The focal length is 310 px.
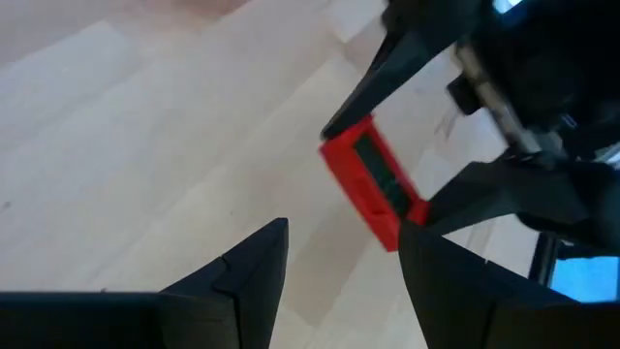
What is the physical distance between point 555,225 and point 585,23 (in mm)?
101

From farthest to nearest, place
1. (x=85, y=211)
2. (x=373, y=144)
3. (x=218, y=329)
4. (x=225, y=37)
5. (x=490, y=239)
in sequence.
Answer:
(x=490, y=239)
(x=225, y=37)
(x=85, y=211)
(x=373, y=144)
(x=218, y=329)

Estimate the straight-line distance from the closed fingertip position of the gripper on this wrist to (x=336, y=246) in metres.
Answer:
0.162

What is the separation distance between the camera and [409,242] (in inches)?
3.75

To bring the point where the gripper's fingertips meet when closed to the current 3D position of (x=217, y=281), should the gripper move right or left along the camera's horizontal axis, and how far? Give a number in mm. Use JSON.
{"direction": "left", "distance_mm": 29}

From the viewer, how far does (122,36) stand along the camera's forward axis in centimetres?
24.4

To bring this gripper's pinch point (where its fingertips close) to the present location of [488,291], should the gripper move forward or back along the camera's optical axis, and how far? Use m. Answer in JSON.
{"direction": "back", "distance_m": 0.049}

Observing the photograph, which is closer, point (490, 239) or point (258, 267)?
point (258, 267)

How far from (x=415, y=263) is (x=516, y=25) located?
11.8 centimetres

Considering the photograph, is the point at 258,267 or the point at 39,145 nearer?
the point at 258,267

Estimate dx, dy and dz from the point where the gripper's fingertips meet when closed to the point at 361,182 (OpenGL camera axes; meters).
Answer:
(0.012, 0.017, -0.030)

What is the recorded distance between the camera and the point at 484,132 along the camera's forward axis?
0.399 m

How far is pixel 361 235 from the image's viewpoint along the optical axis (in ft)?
0.917

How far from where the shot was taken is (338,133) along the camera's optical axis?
0.459 ft

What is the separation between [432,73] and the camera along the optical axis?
38.9cm

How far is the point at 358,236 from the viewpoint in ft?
0.911

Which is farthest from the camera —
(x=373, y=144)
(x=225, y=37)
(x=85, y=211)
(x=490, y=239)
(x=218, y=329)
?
(x=490, y=239)

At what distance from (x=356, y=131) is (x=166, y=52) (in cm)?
19.6

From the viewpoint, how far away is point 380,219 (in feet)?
0.471

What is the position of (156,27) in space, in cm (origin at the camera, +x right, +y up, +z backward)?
(-12.9, 12.4, -25.7)

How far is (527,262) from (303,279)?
281mm

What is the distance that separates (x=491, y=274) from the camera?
0.220 feet

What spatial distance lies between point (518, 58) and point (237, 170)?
194 mm

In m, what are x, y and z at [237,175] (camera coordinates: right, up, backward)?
(-0.059, 0.002, -0.249)

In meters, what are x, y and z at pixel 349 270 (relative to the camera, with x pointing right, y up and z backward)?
(0.031, -0.078, -0.264)

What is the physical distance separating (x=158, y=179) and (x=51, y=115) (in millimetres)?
79

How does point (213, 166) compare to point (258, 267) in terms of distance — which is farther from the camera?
point (213, 166)
